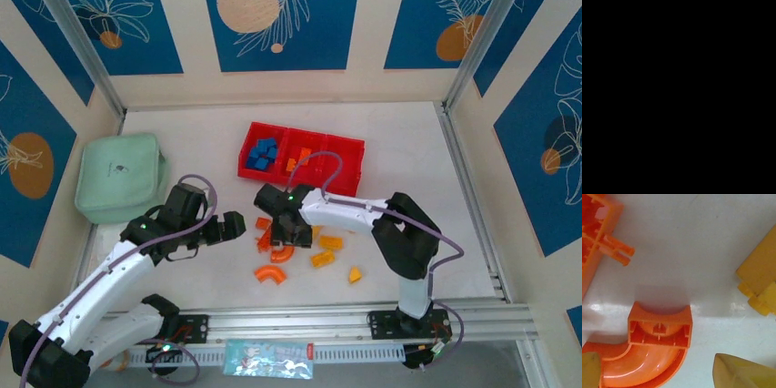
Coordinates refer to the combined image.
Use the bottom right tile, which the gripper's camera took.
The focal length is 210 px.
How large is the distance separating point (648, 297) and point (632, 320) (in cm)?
1.7

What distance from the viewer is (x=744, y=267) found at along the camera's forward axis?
0.10m

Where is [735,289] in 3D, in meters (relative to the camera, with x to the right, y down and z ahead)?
(0.029, -0.001, 0.111)

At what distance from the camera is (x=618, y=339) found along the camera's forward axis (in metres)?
0.12

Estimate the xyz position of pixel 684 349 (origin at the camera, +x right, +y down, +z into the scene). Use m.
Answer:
(0.003, 0.031, 0.110)

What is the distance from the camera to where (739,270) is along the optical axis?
0.10m

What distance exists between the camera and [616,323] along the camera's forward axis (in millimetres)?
119

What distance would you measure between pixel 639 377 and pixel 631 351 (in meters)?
0.02

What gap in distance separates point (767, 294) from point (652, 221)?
5.9 cm

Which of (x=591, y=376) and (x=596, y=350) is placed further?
(x=596, y=350)

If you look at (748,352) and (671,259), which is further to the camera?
(748,352)

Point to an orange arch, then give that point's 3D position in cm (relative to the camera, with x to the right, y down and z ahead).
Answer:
(651, 353), at (-1.5, 3.4, 11.3)

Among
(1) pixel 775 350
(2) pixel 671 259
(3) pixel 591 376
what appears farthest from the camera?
(1) pixel 775 350

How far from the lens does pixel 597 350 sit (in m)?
0.12

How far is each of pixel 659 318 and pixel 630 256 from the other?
0.04 meters

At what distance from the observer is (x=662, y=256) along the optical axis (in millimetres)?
104

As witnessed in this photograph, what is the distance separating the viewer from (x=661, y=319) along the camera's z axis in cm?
9.9

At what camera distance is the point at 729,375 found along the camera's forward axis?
7.9cm
